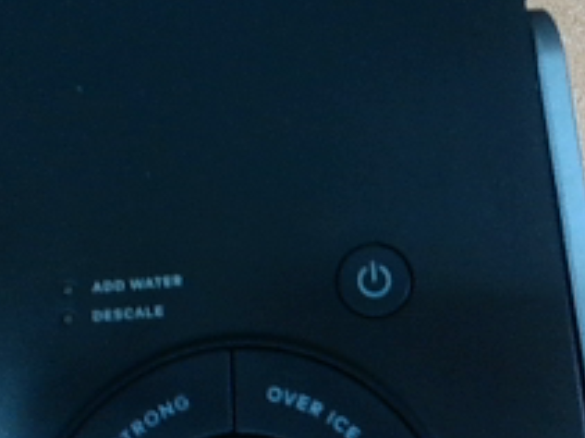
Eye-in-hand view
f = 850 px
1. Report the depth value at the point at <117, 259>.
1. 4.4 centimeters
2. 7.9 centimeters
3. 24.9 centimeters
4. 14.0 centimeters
4
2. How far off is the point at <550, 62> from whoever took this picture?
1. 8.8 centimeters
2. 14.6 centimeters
2
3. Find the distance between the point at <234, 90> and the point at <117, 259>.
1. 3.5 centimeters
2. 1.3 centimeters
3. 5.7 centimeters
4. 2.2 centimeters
1
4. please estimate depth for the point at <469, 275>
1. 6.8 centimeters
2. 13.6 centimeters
2
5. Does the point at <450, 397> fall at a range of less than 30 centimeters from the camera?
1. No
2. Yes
2
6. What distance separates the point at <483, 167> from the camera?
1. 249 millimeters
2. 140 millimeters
2
